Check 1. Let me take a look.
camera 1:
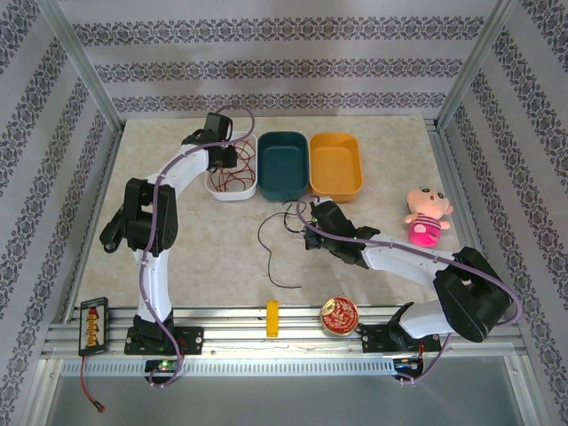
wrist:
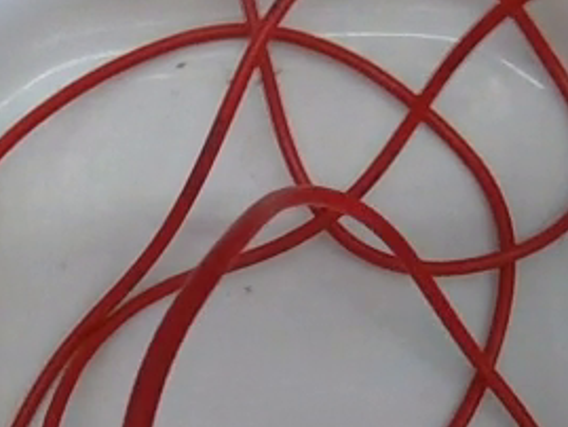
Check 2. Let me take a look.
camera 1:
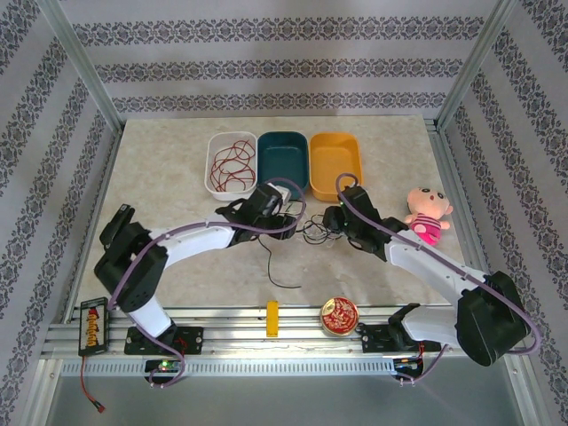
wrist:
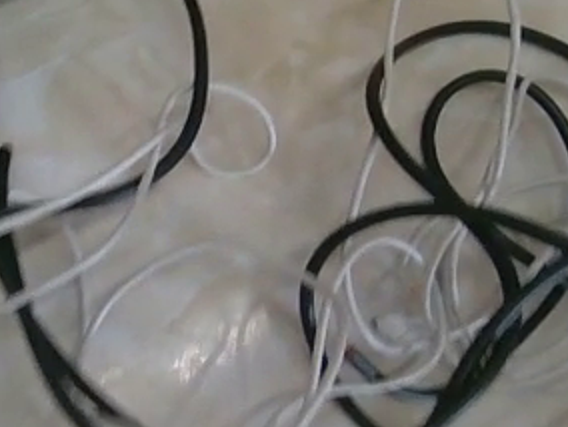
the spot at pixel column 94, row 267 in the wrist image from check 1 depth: 172mm
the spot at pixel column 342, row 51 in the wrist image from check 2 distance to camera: 210mm
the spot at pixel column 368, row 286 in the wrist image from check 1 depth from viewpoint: 177mm
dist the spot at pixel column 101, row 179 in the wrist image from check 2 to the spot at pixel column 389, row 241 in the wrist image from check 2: 72mm
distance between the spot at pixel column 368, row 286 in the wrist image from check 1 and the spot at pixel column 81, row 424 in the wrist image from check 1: 66mm
